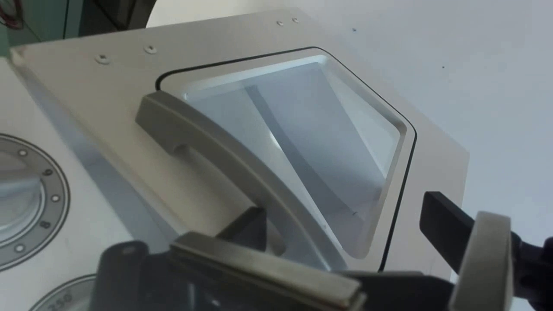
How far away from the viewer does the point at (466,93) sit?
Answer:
Depth: 36.7 cm.
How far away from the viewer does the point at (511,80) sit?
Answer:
Depth: 34.1 cm.
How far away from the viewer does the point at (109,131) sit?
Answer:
Depth: 14.9 cm.
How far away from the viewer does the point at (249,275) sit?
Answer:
Depth: 9.1 cm.
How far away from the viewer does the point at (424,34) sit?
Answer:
Depth: 36.5 cm.
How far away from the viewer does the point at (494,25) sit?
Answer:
Depth: 32.9 cm.
